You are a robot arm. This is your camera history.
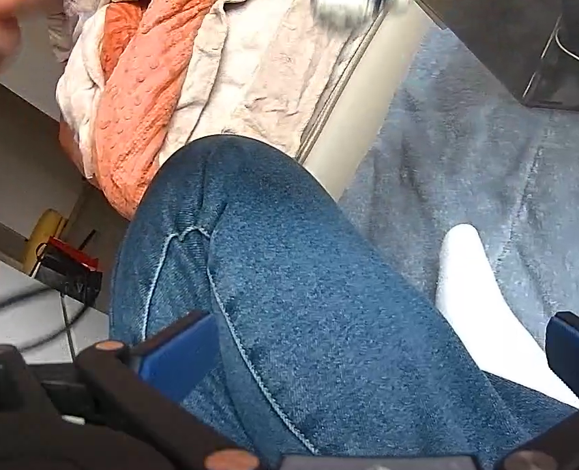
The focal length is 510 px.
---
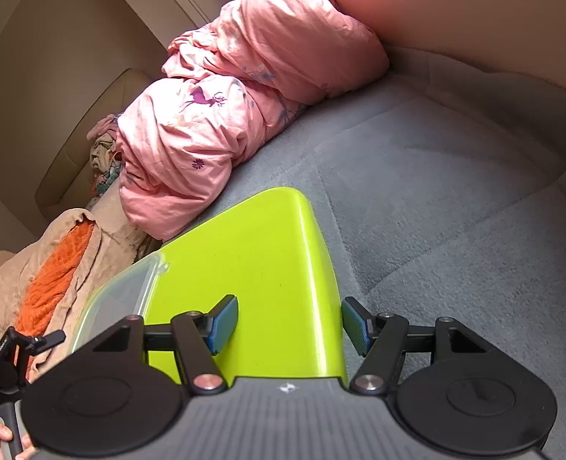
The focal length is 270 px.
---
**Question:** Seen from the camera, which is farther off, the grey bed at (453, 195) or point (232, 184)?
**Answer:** point (232, 184)

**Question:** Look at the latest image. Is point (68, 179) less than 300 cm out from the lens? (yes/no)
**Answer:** Yes

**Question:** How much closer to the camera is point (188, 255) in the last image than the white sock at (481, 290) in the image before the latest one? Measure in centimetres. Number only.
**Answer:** 4.8

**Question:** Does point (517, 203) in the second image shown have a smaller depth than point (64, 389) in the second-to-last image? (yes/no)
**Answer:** No

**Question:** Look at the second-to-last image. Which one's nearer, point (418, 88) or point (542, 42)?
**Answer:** point (542, 42)

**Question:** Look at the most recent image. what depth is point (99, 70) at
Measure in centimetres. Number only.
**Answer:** 141.5

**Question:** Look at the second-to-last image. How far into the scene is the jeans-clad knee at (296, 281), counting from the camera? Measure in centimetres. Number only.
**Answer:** 24.0

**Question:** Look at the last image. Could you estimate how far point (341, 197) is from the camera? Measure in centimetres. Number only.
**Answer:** 39.4

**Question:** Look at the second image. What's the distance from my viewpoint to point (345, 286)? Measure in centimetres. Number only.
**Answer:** 28.7

